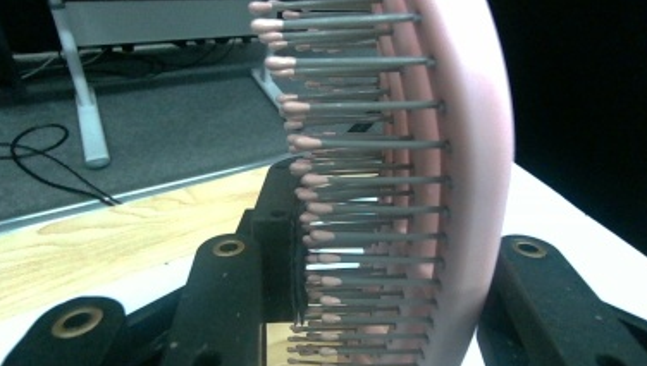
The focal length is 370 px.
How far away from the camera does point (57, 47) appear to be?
1566 millimetres

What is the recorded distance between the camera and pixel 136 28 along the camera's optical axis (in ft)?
4.478

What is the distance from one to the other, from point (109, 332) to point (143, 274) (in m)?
0.244

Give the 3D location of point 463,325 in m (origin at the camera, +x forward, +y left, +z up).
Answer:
(0.072, -0.027, -0.027)

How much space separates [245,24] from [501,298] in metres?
1.691

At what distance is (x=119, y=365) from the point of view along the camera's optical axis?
0.184 feet

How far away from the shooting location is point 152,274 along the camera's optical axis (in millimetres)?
274

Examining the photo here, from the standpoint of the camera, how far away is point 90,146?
1233 millimetres

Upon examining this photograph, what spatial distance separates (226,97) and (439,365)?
66.31 inches

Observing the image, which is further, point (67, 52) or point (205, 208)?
point (67, 52)

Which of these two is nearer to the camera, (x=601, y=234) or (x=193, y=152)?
(x=601, y=234)

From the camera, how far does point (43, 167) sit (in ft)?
3.856

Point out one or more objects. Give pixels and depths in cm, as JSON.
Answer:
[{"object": "hairbrush", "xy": [437, 177], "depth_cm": 6.3}]

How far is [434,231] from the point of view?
0.222ft

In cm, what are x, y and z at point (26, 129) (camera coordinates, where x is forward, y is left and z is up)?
(128.8, 103.8, 18.7)

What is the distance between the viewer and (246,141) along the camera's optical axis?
1440 mm

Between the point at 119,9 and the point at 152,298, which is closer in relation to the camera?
the point at 152,298

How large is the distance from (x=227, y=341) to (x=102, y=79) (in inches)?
73.82
